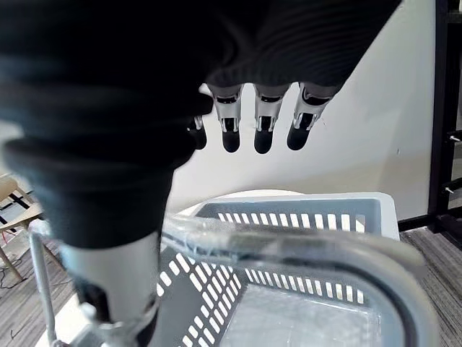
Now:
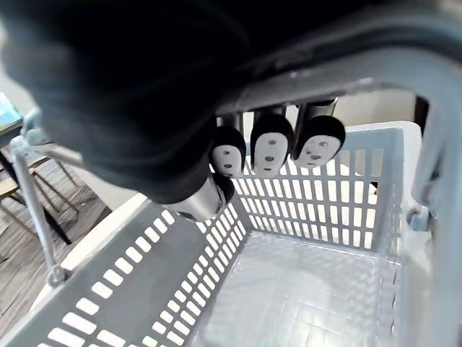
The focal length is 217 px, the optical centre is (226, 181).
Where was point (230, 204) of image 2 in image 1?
hidden
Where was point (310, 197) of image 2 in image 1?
hidden
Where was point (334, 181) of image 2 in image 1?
hidden
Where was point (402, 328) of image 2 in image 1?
out of view
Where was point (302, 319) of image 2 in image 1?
out of view
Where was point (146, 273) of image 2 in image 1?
hidden
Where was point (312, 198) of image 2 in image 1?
hidden
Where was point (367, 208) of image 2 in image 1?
hidden
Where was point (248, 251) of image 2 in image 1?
[248, 300]
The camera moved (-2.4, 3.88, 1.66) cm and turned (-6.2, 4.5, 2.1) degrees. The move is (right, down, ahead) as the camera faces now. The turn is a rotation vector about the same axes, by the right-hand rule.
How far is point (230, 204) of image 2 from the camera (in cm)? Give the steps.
Match in image 1: hidden, so can't triangulate
Depth ≈ 34.5 cm
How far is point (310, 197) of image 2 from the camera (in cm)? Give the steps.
Match in image 1: hidden, so can't triangulate
Depth ≈ 28.9 cm
